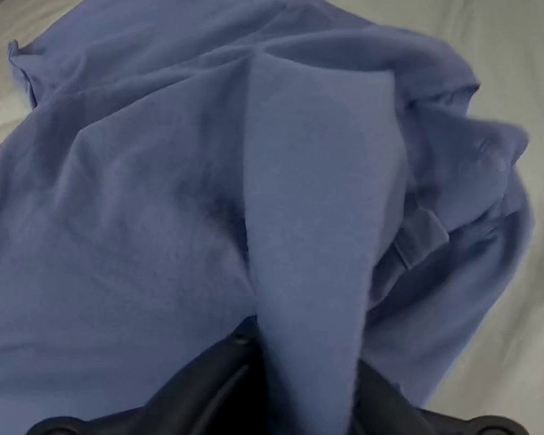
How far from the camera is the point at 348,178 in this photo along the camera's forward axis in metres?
0.09

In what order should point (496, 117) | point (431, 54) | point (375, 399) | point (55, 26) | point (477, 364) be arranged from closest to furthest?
point (375, 399) → point (477, 364) → point (431, 54) → point (496, 117) → point (55, 26)

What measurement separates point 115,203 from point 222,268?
0.06m

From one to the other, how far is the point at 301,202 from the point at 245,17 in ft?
0.48

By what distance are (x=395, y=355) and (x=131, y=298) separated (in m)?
0.11

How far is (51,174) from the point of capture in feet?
0.43

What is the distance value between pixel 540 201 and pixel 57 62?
0.33m

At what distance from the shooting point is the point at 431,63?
139 mm

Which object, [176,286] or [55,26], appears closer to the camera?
[176,286]

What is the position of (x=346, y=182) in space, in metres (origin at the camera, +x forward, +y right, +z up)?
(0.090, 0.023, 0.011)

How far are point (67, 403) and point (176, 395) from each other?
0.08 metres

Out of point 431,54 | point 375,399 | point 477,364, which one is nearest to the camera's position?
point 375,399

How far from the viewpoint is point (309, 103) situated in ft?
0.33

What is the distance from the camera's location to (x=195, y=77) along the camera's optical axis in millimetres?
132

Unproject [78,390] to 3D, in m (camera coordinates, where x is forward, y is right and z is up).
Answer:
(0.101, -0.083, -0.076)

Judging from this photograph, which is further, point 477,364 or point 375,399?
point 477,364

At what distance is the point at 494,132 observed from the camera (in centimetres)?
11.9

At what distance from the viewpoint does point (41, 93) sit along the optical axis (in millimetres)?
150

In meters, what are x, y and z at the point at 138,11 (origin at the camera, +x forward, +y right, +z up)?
(0.179, -0.103, 0.154)

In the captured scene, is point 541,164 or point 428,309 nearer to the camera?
point 428,309

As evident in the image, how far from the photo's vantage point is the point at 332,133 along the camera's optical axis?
0.311ft

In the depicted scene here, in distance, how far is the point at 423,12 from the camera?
0.657ft
